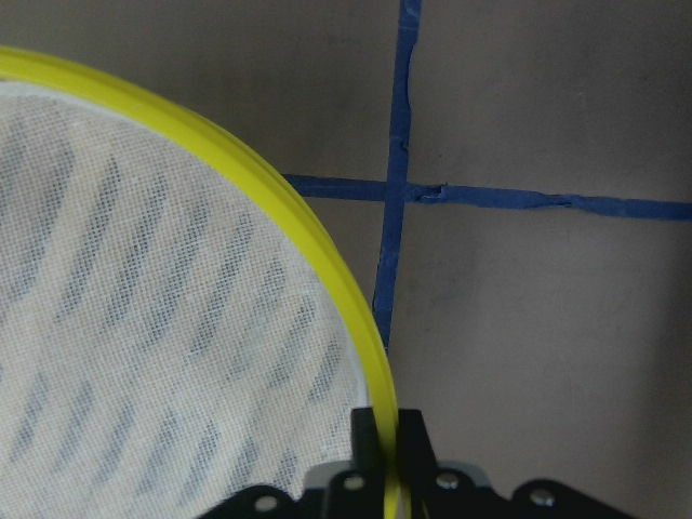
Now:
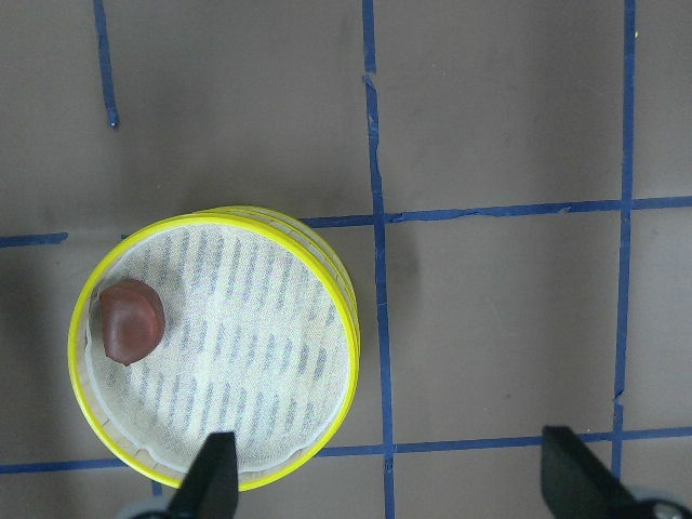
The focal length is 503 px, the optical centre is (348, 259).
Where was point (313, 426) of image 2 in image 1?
out of view
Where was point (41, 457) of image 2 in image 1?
out of view
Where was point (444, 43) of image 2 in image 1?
out of view
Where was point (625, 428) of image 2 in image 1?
out of view
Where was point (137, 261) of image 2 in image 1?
out of view
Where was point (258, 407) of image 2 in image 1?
out of view
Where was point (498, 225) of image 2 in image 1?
[605, 230]
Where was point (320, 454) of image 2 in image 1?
out of view
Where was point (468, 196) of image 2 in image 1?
[564, 170]
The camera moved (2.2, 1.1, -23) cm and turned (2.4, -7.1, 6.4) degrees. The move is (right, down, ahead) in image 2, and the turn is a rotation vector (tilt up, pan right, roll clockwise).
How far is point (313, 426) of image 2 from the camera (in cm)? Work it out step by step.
Same point in image 1: out of view, so can't triangulate
Estimated depth ≈ 41.7 cm
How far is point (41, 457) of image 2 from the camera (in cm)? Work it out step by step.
Same point in image 1: out of view, so can't triangulate
Estimated depth ≈ 52.1 cm
